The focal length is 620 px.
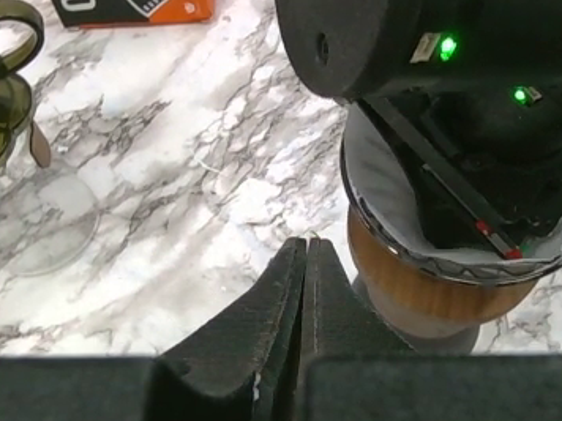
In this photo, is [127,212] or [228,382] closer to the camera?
[228,382]

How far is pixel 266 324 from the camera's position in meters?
0.09

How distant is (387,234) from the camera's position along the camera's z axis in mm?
230

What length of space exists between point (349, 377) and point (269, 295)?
0.07 m

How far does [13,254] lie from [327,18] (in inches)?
16.09

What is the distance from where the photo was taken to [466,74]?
11.3cm

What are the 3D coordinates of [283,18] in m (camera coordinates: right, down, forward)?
(0.001, -0.043, 0.137)

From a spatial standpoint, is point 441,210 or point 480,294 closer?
point 441,210

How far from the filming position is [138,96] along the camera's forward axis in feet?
1.73

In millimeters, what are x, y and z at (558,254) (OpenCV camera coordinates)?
(99, 16, 214)

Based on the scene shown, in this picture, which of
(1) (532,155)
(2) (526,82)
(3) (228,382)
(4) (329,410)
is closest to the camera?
(4) (329,410)

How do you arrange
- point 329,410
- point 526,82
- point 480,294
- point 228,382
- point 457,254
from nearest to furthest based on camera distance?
point 329,410 < point 228,382 < point 526,82 < point 457,254 < point 480,294

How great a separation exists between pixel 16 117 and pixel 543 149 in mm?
281

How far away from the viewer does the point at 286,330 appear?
9.2 centimetres

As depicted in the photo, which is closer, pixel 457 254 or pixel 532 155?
pixel 532 155

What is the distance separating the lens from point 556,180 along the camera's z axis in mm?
214

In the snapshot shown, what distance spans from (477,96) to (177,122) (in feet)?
1.18

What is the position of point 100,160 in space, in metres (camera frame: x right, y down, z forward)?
(-0.141, -0.040, 0.499)

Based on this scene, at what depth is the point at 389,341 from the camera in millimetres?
86

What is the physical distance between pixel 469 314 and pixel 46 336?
11.58 inches

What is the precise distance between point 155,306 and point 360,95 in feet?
1.16

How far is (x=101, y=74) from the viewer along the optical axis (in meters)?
0.54

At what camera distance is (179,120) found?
51.2 centimetres
